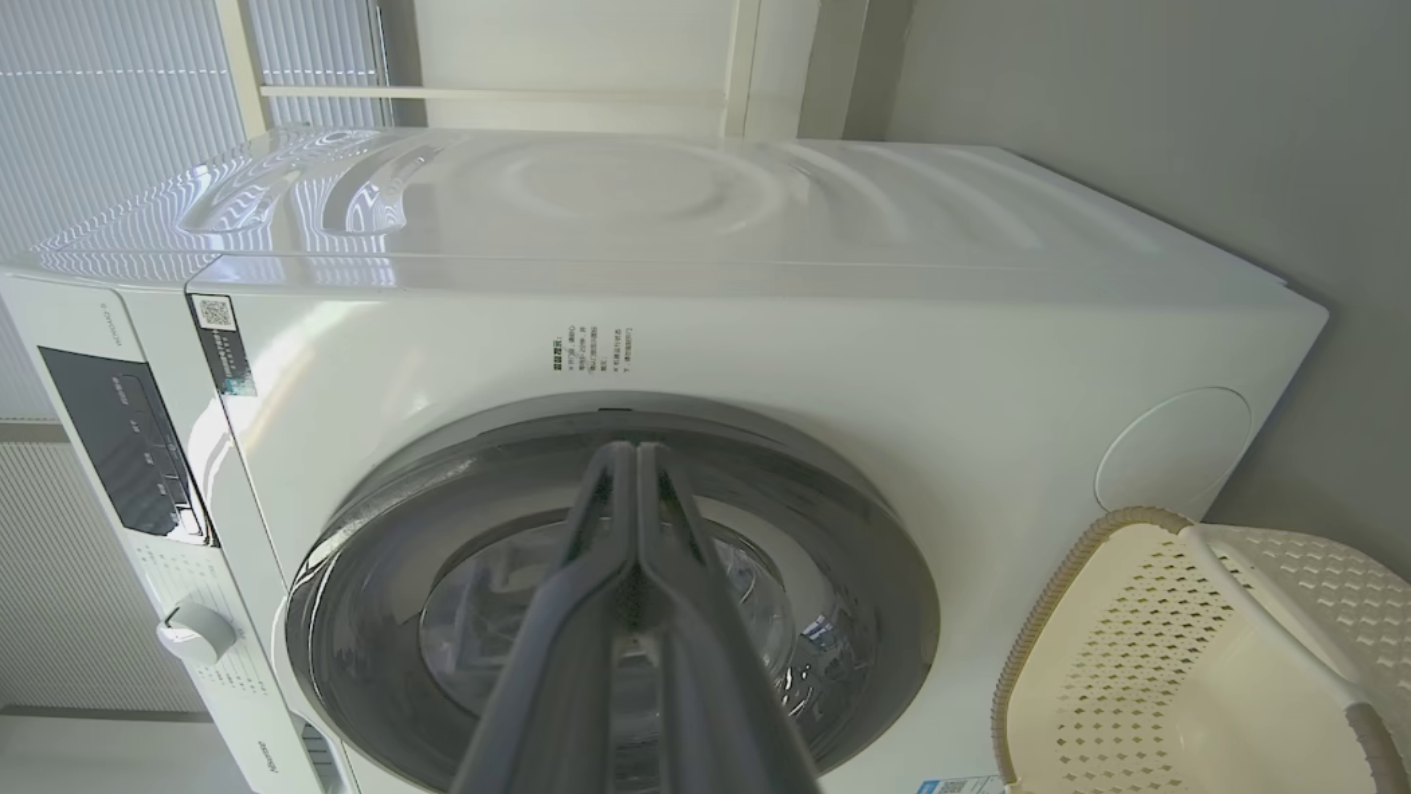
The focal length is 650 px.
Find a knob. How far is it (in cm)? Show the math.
Location: (195, 633)
Opposite edges: (173, 611), (219, 658)
Size in pixels = sqrt((219 - 173)^2 + (658 - 611)^2) = 66 px
Physical size: about 5.0 cm
Depth = focal length * physical size / size in pixels = 650 * 5.0 / 66 = 49.2 cm
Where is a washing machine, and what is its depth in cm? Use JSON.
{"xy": [941, 360], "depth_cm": 38.0}
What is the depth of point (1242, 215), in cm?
44.9
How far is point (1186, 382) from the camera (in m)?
0.391
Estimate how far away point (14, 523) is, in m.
1.454
